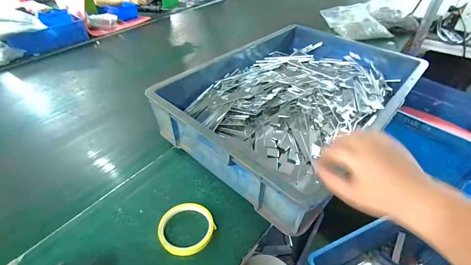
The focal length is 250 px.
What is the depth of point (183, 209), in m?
0.422
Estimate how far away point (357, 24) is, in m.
1.112
